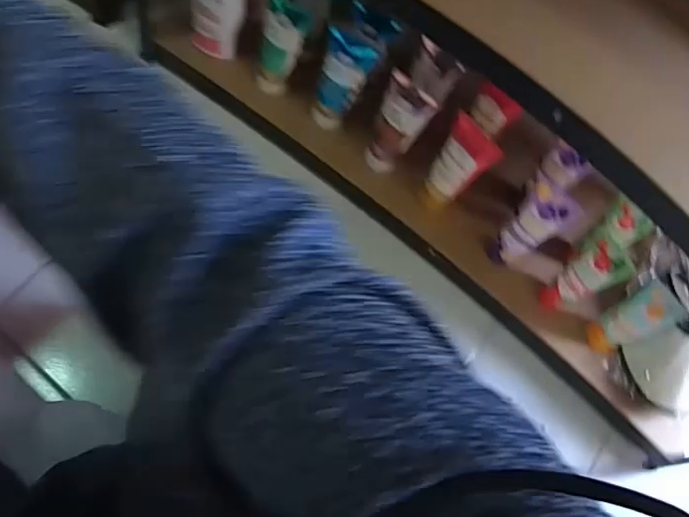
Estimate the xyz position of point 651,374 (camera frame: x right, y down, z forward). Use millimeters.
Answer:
(494, 177, 863)

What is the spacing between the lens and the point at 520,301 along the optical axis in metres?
0.943

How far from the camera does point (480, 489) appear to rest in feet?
0.553

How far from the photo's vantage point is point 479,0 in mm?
600

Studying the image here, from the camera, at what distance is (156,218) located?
0.647 feet

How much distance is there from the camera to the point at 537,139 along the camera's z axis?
3.039ft

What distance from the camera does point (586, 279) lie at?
0.849 metres

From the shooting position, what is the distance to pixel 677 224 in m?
0.603

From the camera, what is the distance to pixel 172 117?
0.728 feet

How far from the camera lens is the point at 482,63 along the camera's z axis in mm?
656
